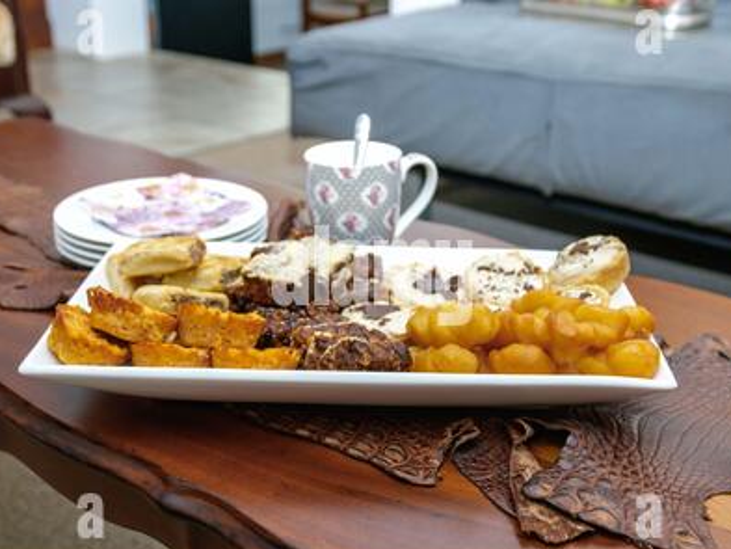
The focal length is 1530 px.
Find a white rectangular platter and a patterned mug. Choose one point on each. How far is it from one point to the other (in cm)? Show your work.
White rectangular platter: pixel (354, 382), depth ≈ 99.7 cm
Patterned mug: pixel (365, 190), depth ≈ 126.4 cm
Gap across the image ≈ 14.4 cm
Depth gap = 126.4 − 99.7 = 26.7 cm
Straight-line distance = √(gap across the image² + depth gap²) = √(14.4² + 26.7²) = 30.3 cm
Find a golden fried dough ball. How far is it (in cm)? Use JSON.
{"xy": [452, 326], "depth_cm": 102.9}
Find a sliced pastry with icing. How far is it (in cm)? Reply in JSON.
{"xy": [503, 278], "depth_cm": 115.0}
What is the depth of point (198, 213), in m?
1.392
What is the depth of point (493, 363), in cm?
101.8
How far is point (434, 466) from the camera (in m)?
0.982
